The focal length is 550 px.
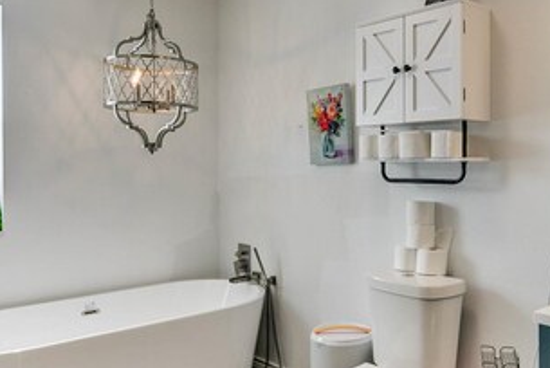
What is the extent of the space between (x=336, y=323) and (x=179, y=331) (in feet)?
2.59

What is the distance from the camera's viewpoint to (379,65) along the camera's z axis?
7.59 feet

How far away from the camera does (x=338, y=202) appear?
2855 millimetres

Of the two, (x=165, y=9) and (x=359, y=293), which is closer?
(x=359, y=293)

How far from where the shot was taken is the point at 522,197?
2004 millimetres

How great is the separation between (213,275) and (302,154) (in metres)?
1.19

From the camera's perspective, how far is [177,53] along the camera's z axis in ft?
10.1

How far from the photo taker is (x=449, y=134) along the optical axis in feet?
6.76

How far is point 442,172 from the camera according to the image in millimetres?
2315

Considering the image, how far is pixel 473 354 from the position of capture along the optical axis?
2193 mm

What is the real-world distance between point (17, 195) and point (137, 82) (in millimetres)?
981

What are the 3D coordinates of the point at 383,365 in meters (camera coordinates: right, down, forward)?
(0.45, 0.75, 2.24)

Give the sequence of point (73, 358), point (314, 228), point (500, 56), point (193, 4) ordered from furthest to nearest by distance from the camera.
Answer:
point (193, 4), point (314, 228), point (73, 358), point (500, 56)

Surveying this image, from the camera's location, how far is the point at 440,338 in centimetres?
212

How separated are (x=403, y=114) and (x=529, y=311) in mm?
916

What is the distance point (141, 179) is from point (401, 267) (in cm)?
182

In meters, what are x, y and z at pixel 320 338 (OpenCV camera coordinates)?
(0.22, 0.73, 2.59)

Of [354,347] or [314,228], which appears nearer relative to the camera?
[354,347]

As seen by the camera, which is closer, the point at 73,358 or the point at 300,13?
the point at 73,358

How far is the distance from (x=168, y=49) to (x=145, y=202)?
946mm

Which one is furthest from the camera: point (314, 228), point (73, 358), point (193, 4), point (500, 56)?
point (193, 4)

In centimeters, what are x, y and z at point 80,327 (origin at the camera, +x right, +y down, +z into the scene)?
(-104, 78, 315)

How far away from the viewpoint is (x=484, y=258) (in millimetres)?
2139
